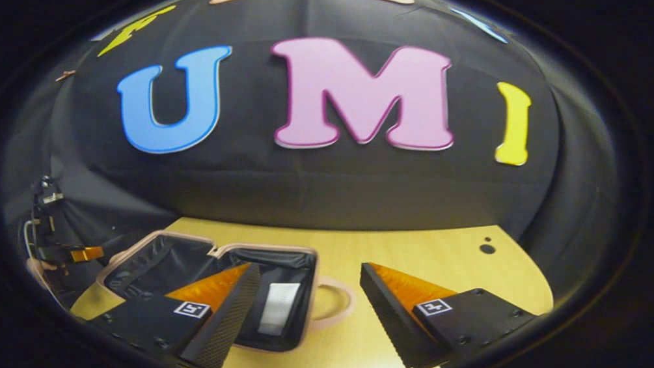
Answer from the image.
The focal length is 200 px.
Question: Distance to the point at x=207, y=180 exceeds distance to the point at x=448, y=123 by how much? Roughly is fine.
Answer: 9 cm.

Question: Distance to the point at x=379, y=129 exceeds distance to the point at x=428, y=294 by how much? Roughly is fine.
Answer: 28 cm.

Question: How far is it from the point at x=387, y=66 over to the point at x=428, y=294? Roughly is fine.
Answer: 39 cm.

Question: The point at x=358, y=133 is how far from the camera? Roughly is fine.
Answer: 36 cm.

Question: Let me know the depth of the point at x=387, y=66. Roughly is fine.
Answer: 29 cm.

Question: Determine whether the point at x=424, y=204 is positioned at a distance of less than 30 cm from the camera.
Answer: No.

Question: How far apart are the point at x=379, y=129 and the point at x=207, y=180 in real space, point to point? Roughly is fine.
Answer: 42 cm.

